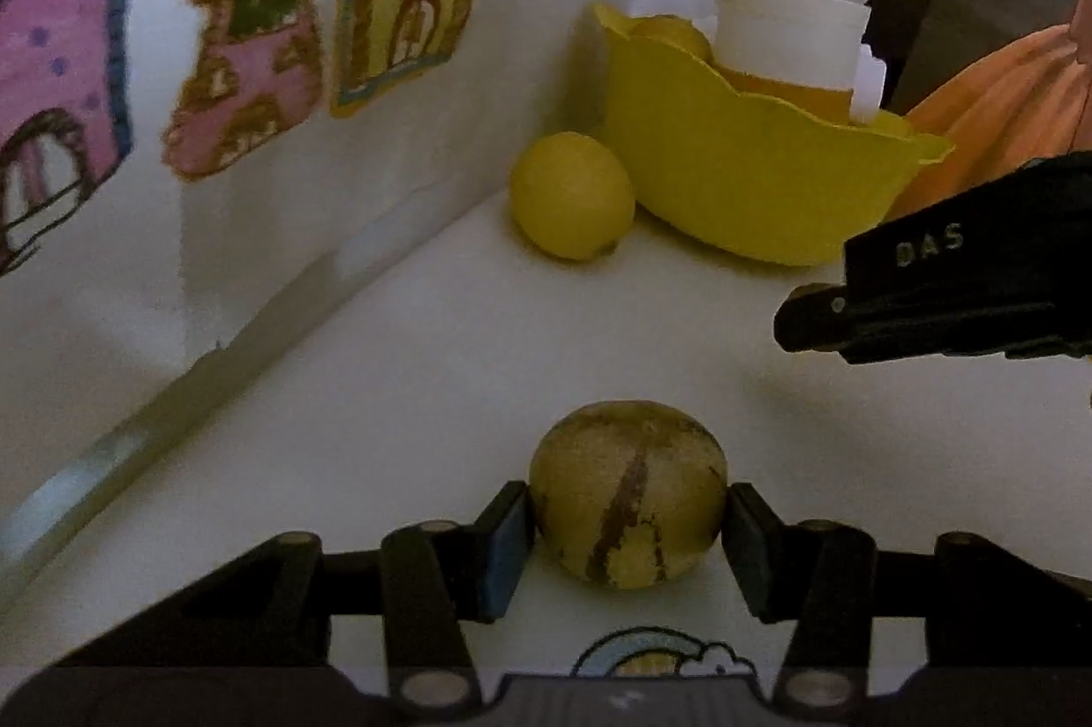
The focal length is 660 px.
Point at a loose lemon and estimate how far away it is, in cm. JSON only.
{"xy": [569, 193], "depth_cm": 27.2}
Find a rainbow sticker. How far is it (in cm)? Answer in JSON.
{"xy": [658, 649], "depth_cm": 15.0}
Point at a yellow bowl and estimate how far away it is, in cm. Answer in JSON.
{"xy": [764, 170], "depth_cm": 29.3}
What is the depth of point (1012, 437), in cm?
29.2
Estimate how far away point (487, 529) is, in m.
0.120
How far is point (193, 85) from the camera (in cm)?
9.9
